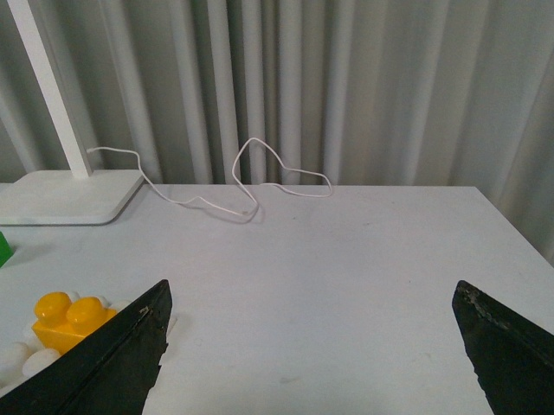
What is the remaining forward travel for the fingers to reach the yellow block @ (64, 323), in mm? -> The yellow block @ (64, 323): 124 millimeters.
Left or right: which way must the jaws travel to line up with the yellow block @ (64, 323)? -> The yellow block @ (64, 323)? left.
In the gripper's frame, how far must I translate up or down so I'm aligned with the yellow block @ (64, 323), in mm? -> You'd move 155 millimeters down.
